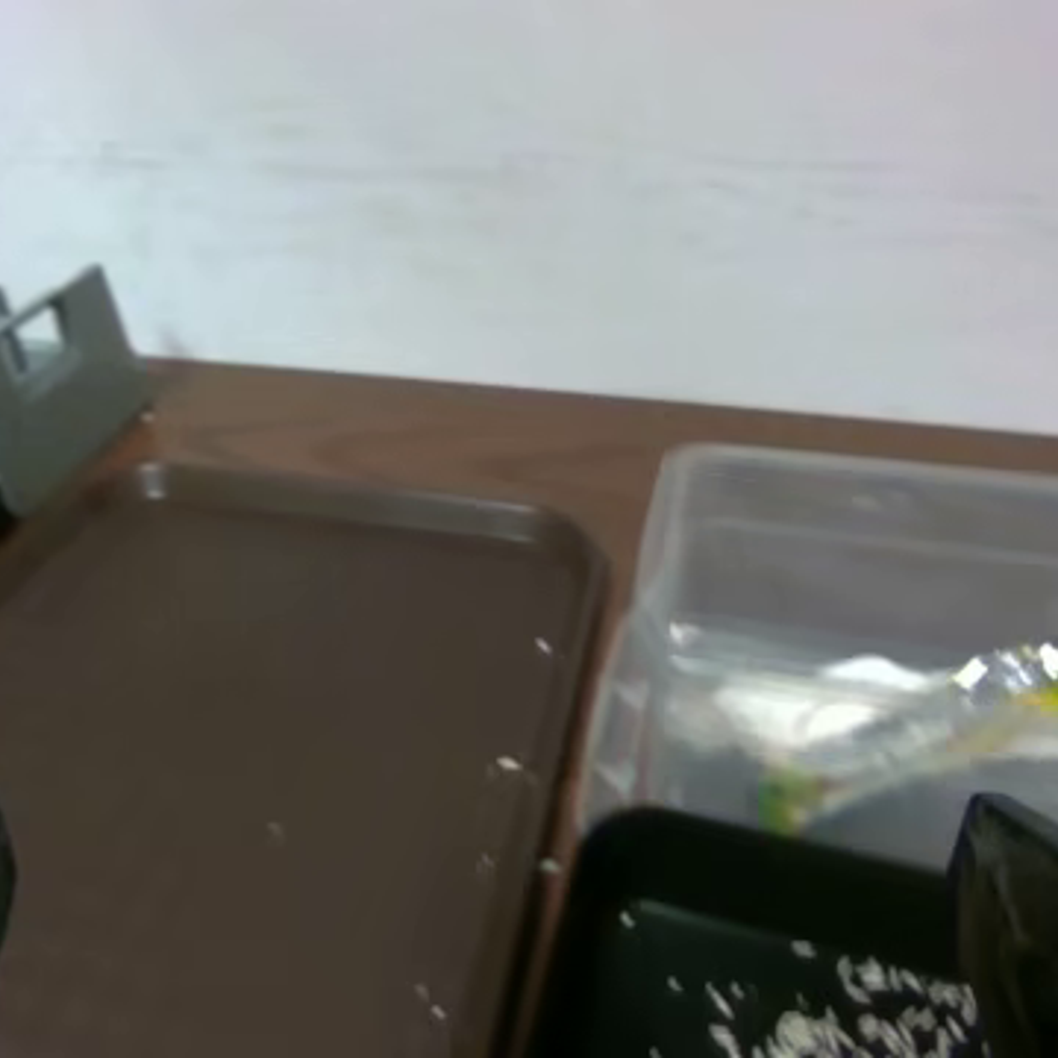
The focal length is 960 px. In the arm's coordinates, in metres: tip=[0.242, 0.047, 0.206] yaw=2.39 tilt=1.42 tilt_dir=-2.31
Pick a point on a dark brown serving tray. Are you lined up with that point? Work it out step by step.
Dark brown serving tray: at (257, 695)
Spot straight below the gripper: below the picture
Offset right in the picture: about -0.108 m
Offset up in the picture: about 0.246 m
Picture right, in the arm's axes = (cos(yaw), sin(yaw)) = (cos(2.39), sin(2.39)) = (-0.731, 0.683)
Picture up, in the arm's axes = (-sin(yaw), cos(yaw)) = (-0.683, -0.731)
Move = offset right * picture right + offset up * picture up = -0.108 * (-0.731, 0.683) + 0.246 * (-0.683, -0.731) = (-0.089, -0.254) m
Goal = tip + move = (0.242, 0.047) + (-0.089, -0.254) = (0.153, -0.207) m
Length of the move = sqrt((-0.089)^2 + (-0.254)^2) = 0.269 m
Lined up (within 0.02 m)? 0.269 >= 0.02, so no
